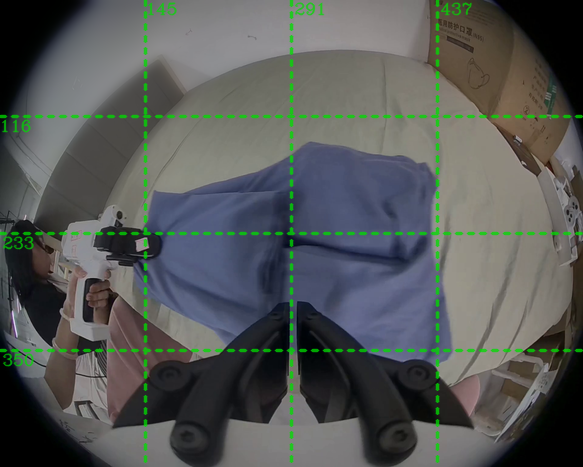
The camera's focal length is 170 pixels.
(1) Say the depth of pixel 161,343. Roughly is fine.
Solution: about 183mm
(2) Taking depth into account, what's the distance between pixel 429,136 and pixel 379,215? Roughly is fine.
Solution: about 221mm
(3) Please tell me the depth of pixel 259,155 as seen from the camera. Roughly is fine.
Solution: about 265mm
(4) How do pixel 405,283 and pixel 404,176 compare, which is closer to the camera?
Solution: pixel 405,283
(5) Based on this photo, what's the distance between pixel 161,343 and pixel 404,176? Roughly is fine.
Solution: about 423mm
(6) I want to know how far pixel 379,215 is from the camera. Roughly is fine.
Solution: about 164mm
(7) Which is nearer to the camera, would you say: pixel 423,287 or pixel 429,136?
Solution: pixel 423,287
